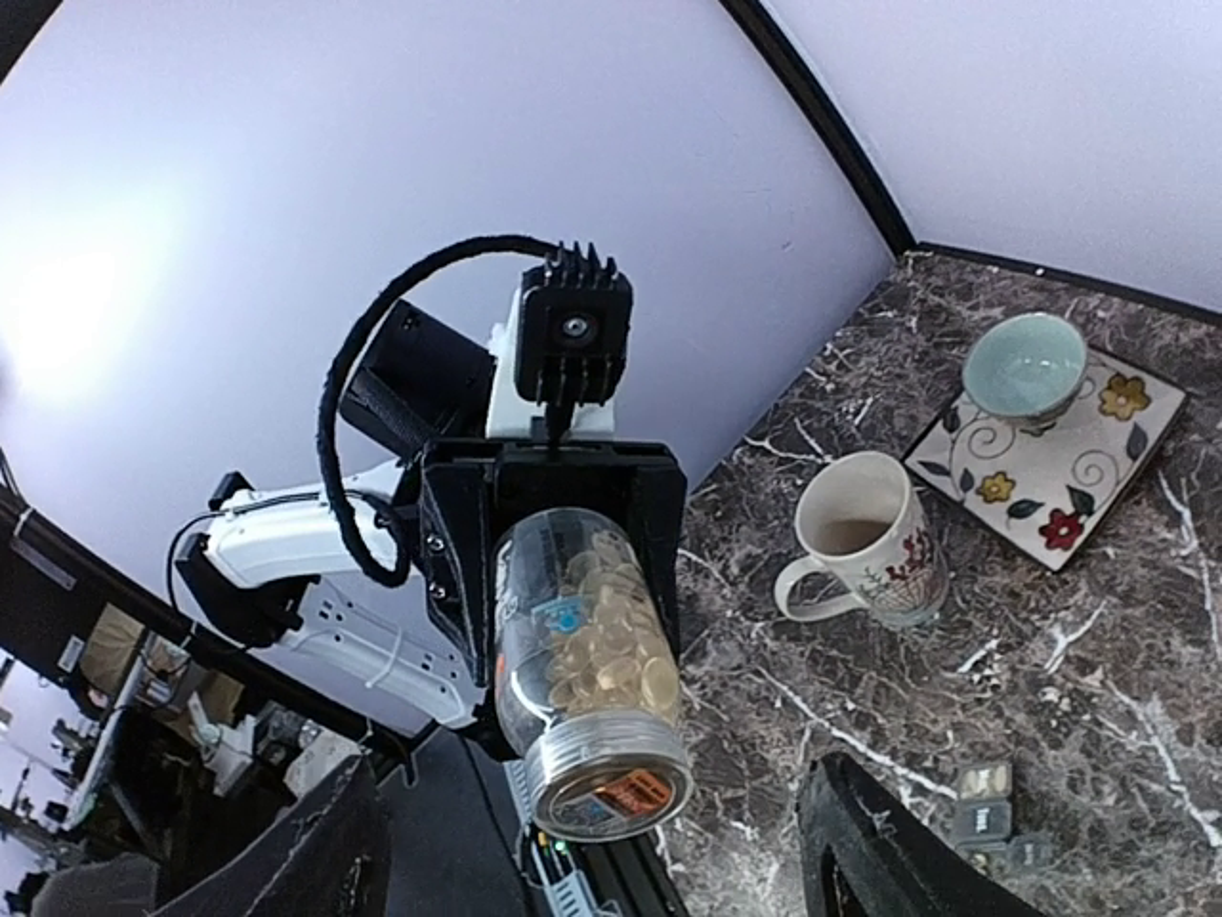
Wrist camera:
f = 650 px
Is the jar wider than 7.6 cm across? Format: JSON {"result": false}
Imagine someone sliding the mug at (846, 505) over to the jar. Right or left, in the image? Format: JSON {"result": "left"}
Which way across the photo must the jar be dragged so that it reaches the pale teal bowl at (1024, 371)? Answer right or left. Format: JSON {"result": "right"}
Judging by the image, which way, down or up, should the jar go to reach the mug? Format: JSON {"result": "up"}
